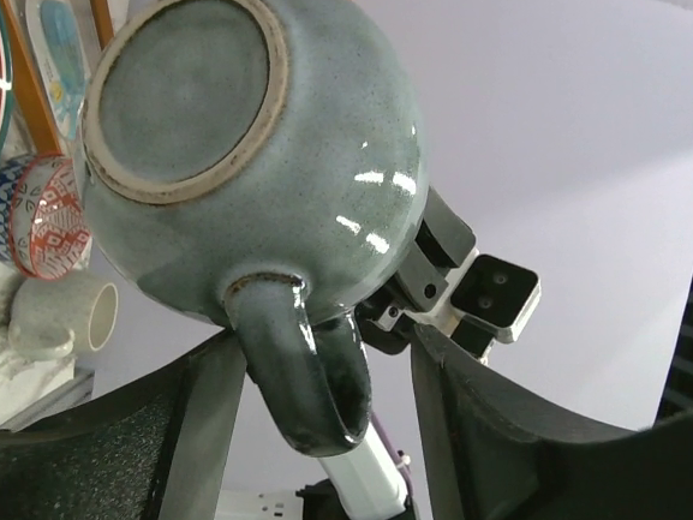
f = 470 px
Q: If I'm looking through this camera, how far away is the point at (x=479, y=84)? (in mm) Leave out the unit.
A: 739
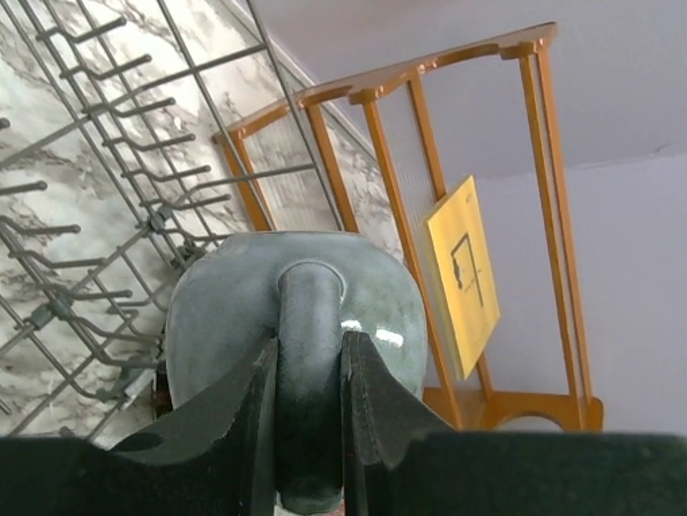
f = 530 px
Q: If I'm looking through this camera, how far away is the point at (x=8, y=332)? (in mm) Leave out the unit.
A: 349
